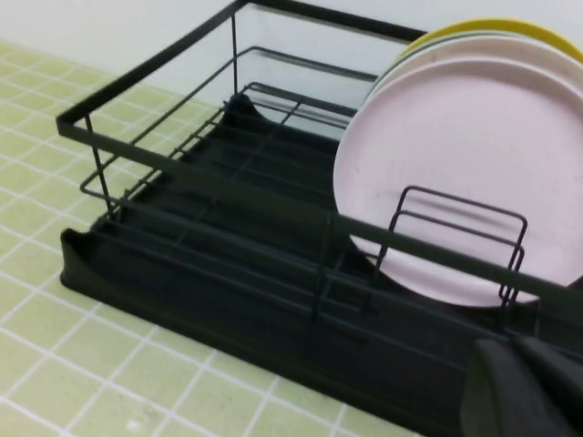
Need to know the nearer one: the spot at pixel x=52, y=258 or the spot at pixel x=26, y=116.
Answer:
The spot at pixel x=52, y=258
ok so the spot at pixel x=465, y=373 and the spot at pixel x=212, y=66, which one is further away from the camera in this shot
Answer:
The spot at pixel x=212, y=66
Figure out whether the spot at pixel x=71, y=55 or the spot at pixel x=428, y=335 is nearer the camera.
Answer:
The spot at pixel x=428, y=335
What's the distance to the spot at pixel x=554, y=216 from the camera position?
Answer:
15.3 inches
How far from the spot at pixel x=428, y=335 is the spot at pixel x=26, y=116?
Answer:
16.6 inches
What's the 3D distance the spot at pixel x=554, y=216 to the spot at pixel x=212, y=66?
Answer:
14.8 inches
How far off is the spot at pixel x=71, y=55 from the spot at pixel x=52, y=258?
Answer:
13.6 inches
